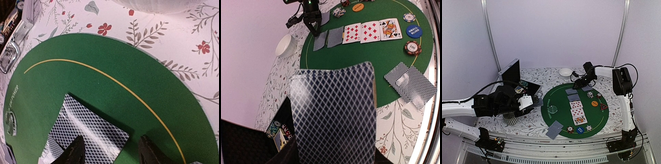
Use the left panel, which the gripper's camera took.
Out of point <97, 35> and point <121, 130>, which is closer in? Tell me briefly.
Point <121, 130>, I think.

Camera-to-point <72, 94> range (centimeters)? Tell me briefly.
It's about 12.9 cm away.

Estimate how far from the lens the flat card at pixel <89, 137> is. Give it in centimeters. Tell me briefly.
11.3 cm from the camera.

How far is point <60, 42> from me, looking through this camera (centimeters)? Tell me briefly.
Close to 14.7 cm.

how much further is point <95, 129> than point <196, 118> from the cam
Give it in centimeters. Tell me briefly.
Approximately 3.3 cm.

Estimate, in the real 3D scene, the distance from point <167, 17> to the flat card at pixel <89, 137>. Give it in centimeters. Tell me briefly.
Estimated: 15.0 cm.

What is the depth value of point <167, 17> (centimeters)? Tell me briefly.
Approximately 9.7 cm.

